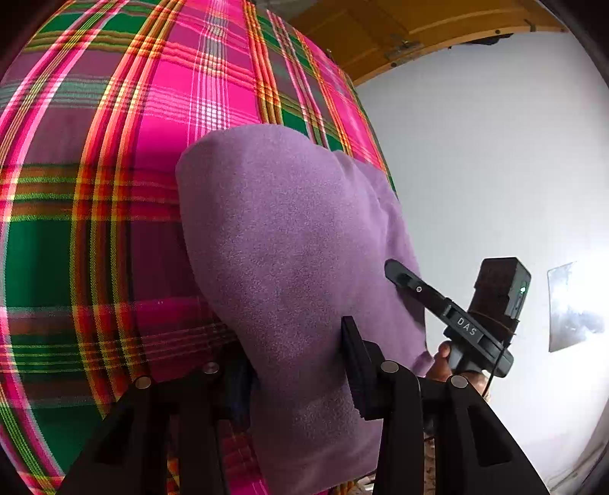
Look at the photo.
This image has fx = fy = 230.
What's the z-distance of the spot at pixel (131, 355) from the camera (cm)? Somewhere near 8.9 cm.
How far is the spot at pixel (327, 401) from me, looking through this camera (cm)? The camera is 10.0 cm from the spot at pixel (327, 401).
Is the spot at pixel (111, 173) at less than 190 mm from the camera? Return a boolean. True
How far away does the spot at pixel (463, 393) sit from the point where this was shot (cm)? Somewhere near 6.0 cm.
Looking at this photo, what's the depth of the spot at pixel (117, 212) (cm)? That's 9.8 cm.
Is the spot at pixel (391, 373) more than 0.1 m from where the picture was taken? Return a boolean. False
